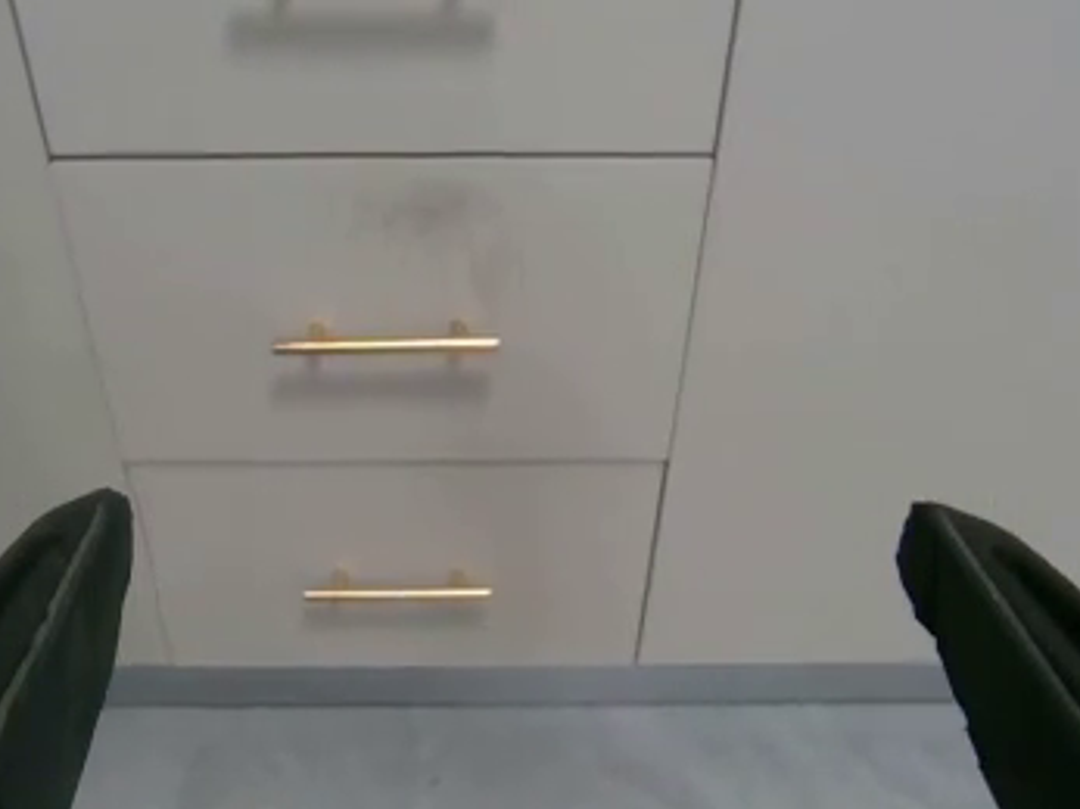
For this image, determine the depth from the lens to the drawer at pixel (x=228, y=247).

~63.4 centimeters

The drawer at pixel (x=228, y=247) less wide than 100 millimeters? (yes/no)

no

